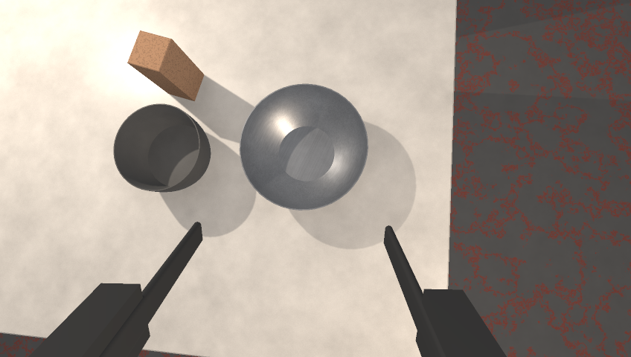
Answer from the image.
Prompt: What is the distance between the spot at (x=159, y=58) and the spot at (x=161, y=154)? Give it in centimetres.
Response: 12.6

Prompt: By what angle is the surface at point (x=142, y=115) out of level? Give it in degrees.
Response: 88

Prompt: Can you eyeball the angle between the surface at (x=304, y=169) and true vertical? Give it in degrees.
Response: 90

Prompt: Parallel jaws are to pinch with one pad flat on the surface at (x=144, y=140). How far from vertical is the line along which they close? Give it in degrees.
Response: 72

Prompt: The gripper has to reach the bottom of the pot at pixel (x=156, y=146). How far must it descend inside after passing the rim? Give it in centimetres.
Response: 5.2

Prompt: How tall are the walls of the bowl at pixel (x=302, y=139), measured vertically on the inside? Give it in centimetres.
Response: 4.3

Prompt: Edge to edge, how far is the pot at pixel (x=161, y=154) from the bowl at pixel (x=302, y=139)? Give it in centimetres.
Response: 4.2

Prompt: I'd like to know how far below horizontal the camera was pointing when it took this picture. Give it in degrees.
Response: 82

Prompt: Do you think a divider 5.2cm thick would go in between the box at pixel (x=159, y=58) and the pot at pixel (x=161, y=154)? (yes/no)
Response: No

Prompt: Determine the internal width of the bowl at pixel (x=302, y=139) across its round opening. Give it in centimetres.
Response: 14.2

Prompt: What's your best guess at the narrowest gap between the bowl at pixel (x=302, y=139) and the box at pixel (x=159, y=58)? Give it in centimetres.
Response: 9.2

